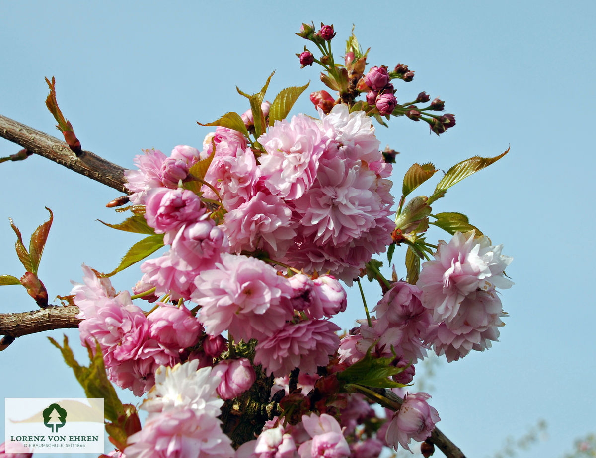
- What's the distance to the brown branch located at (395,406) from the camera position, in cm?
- Close to 43.9 cm.
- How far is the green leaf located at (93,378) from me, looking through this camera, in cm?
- Approximately 36.0 cm.
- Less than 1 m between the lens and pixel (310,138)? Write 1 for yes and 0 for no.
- 1
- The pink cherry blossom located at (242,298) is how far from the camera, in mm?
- 360 mm, roughly.
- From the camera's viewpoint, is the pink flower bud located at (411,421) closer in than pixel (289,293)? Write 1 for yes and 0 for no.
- 0
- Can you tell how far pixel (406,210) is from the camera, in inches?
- It's 19.0 in away.
